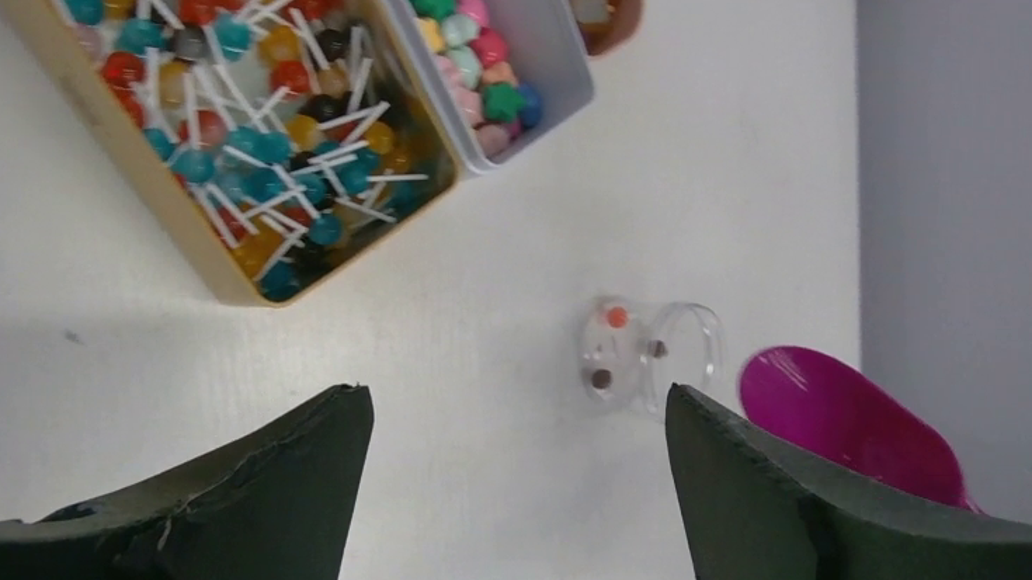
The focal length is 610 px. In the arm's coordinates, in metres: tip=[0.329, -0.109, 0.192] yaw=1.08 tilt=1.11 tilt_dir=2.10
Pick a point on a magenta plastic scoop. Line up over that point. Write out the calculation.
Magenta plastic scoop: at (812, 400)
Where the gripper would land: (238, 362)
Offset right in the image ≈ 0.230 m
Offset up in the image ≈ -0.025 m
Image right, in the arm's axes = (cos(yaw), sin(yaw)) = (cos(1.08), sin(1.08)) = (0.471, 0.882)
Image up, in the arm's axes = (-sin(yaw), cos(yaw)) = (-0.882, 0.471)
Move = offset right × image right + offset up × image up = 0.230 × (0.471, 0.882) + (-0.025) × (-0.882, 0.471) = (0.130, 0.191) m
Goal = tip + move = (0.329, -0.109) + (0.130, 0.191) = (0.459, 0.082) m
Length of the move = √(0.130² + 0.191²) = 0.231 m
Lined up already (within 0.02 m)? 0.231 ≥ 0.02, so no
